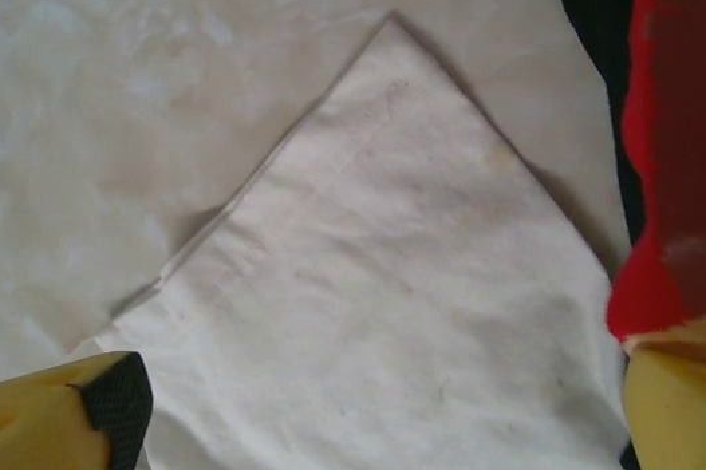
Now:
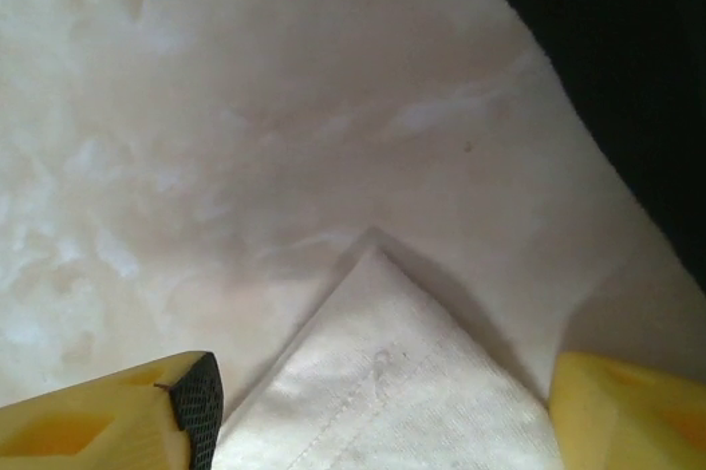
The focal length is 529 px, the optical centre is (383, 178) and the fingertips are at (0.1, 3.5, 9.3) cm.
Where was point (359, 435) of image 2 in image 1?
[373, 138]
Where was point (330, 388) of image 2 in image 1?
[358, 107]
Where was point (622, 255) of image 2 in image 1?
[543, 27]
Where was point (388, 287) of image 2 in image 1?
[400, 44]
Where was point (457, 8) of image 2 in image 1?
out of view
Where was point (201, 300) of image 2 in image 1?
[274, 58]
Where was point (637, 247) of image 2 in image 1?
[551, 22]
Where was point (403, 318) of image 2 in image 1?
[408, 61]
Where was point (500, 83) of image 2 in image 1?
out of view
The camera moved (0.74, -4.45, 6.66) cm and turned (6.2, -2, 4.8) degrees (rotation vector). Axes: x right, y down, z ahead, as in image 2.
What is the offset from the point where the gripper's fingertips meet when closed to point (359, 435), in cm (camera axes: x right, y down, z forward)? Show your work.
Same point in image 1: (373, 138)
Lens distortion: small
With the camera's turn undone = (373, 138) rotated by (-6.2, 2, -4.8) degrees = (391, 195)
Parallax in y = 195 - 435 = -240 px
Pixels from centre = 195 - 178 = 17 px
Depth = (focal length * move down - pixels from centre * move ahead) / parallax = (529 * (-4.45) - 17 * 6.66) / (-240) = (-2354.05 - 113.22) / (-240) = -2467.27 / (-240) = 10.3 cm
Right of the camera = (x - centre x) * depth / focal length = (359 - 383) * 10.3 / 529 = -0.5 cm
Down from the camera = (y - centre y) * depth / focal length = (435 - 178) * 10.3 / 529 = 5.0 cm
From the fingertips = (right, down, depth) - fingertips = (-0.5, 5.0, 10.3) - (0.1, 3.5, 9.3) = (-0.6, 1.5, 1.0) cm
Between the fingers? maybe
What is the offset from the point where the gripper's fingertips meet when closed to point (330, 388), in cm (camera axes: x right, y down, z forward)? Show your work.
Same point in image 1: (358, 107)
Lens distortion: small
With the camera's turn undone = (358, 107) rotated by (-6.2, 2, -4.8) degrees = (373, 166)
Parallax in y = 166 - 388 = -222 px
Pixels from centre = 166 - 178 = -12 px
Depth = (focal length * move down - pixels from centre * move ahead) / parallax = (529 * (-4.45) - (-12) * 6.66) / (-222) = (-2354.05 - (-79.92)) / (-222) = -2274.13 / (-222) = 10.2 cm
Right of the camera = (x - centre x) * depth / focal length = (330 - 383) * 10.2 / 529 = -1.0 cm
Down from the camera = (y - centre y) * depth / focal length = (388 - 178) * 10.2 / 529 = 4.0 cm
From the fingertips = (right, down, depth) - fingertips = (-1.0, 4.0, 10.2) - (0.1, 3.5, 9.3) = (-1.1, 0.5, 0.9) cm
Between the fingers? maybe
